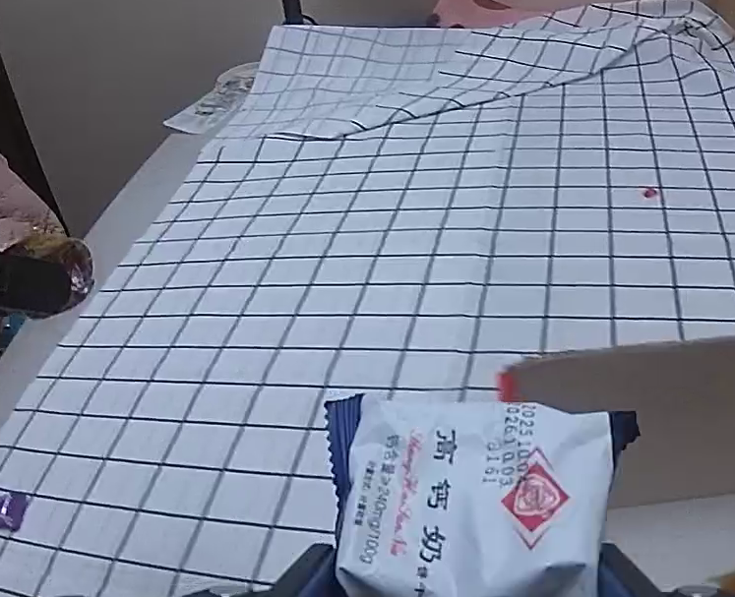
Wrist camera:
**The spot at pixel <136, 308> vs the spot at pixel <349, 48>: is the first one nearer the camera?
A: Yes B: No**
A

**What distance separates the spot at pixel <691, 246> from the spot at pixel <70, 188>?
A: 124.5 centimeters B: 39.9 centimeters C: 22.6 centimeters D: 70.5 centimeters**
A

**Is the spot at pixel <325, 128> or is the spot at pixel <691, 246> the farther one from the camera?
A: the spot at pixel <691, 246> B: the spot at pixel <325, 128>**
B

